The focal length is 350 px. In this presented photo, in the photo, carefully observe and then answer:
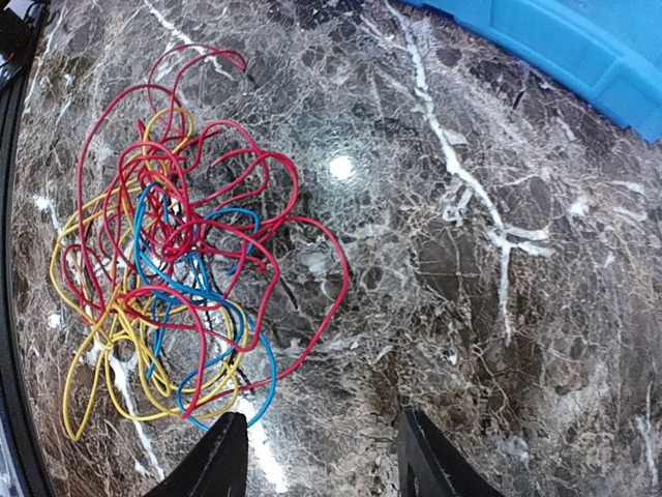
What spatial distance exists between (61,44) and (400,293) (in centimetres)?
47.4

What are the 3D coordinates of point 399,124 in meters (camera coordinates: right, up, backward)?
(0.042, 0.066, -0.177)

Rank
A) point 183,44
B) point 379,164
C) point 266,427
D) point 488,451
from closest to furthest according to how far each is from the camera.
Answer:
point 488,451 < point 266,427 < point 379,164 < point 183,44

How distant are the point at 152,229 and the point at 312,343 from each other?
0.109 metres

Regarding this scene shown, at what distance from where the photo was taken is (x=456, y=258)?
0.155 m

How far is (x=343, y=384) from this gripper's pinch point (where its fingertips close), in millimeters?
59

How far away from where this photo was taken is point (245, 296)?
17.2cm

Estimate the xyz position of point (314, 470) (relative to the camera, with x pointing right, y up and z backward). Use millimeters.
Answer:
(-3, -103, -143)

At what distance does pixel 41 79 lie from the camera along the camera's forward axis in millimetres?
293

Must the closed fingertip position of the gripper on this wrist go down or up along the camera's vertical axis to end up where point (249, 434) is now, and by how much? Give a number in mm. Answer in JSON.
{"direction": "down", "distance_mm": 37}

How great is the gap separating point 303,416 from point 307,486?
0.117 feet

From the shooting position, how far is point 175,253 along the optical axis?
0.514ft

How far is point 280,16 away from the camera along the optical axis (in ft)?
0.720

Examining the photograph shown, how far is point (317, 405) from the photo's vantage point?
0.151 metres

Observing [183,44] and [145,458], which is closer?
[145,458]

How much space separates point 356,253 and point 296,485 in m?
0.116

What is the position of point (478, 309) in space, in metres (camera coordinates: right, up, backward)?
(0.070, -0.027, -0.147)

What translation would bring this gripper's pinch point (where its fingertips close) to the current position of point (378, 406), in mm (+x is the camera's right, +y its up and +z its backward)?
(25, -18, -52)

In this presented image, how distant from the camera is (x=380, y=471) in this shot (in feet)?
0.451

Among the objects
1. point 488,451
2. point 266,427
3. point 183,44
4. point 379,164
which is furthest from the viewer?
point 183,44

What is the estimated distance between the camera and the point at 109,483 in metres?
0.160

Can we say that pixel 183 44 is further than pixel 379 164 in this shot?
Yes

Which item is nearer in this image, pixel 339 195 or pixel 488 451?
pixel 488 451

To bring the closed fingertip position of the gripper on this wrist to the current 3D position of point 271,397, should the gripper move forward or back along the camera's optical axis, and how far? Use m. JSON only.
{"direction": "forward", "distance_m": 0.052}

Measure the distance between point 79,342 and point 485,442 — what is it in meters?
0.239

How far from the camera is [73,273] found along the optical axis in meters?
0.202

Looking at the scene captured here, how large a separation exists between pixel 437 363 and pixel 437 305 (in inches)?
1.02
